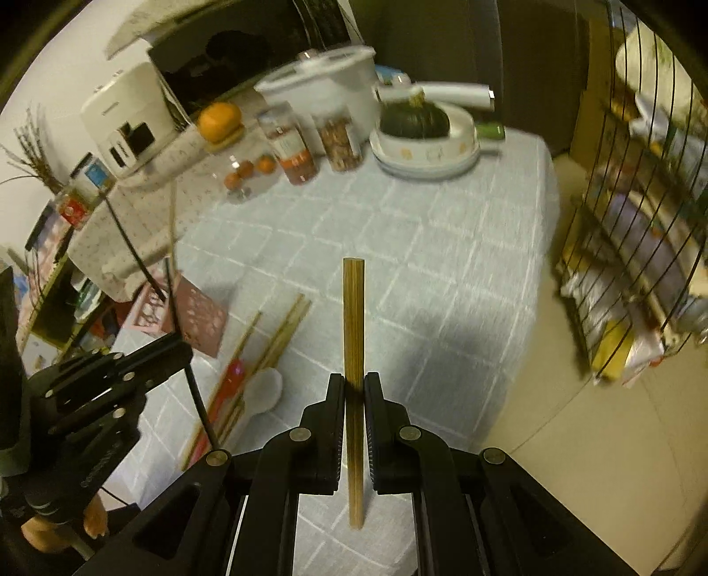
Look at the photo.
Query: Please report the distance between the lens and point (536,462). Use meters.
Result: 0.361 m
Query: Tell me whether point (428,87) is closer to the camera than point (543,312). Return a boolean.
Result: True
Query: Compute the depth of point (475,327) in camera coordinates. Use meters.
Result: 0.253 m
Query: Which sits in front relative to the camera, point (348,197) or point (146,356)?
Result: Point (146,356)
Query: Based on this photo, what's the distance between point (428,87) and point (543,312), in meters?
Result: 0.490 m
